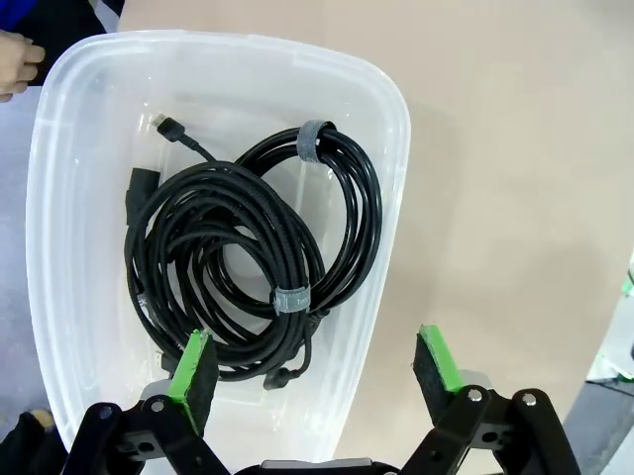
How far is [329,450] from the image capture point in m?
0.22

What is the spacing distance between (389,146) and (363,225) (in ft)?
0.14

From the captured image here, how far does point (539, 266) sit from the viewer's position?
0.32 metres

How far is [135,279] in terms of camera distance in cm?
25.2

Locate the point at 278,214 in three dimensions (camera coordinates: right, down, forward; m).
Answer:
(-0.021, -0.017, 0.209)

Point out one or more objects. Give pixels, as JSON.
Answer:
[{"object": "coiled black cables", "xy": [247, 257]}]

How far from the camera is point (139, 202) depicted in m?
0.24

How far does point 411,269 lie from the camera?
307 millimetres

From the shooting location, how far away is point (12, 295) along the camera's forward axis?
3.909 feet

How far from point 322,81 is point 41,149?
16.5 centimetres

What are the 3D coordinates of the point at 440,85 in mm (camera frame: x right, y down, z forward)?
(104, -133, 269)

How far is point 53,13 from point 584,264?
0.73m

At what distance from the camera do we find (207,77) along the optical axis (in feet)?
0.64

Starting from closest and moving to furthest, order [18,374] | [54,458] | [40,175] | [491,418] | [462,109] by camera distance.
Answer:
[491,418]
[40,175]
[462,109]
[54,458]
[18,374]

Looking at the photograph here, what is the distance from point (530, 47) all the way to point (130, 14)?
36.6 centimetres

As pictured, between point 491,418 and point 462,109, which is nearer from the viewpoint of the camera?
point 491,418

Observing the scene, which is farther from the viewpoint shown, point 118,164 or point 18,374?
point 18,374

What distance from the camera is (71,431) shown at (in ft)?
0.70
